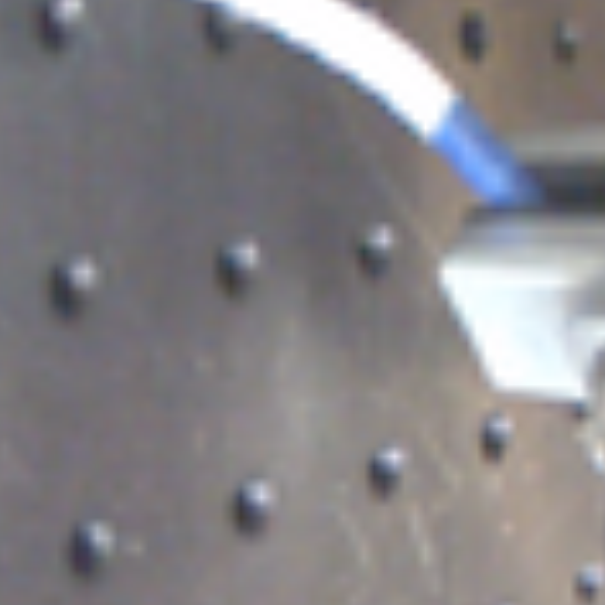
In this image, is the surface at (240,323) over 60 mm away from the camera? True or false? True.
Of the surface at (25,199) and the surface at (415,589), is the latter farther from the camera? True or false? True.
depth of the surface at (128,46) 133 mm.
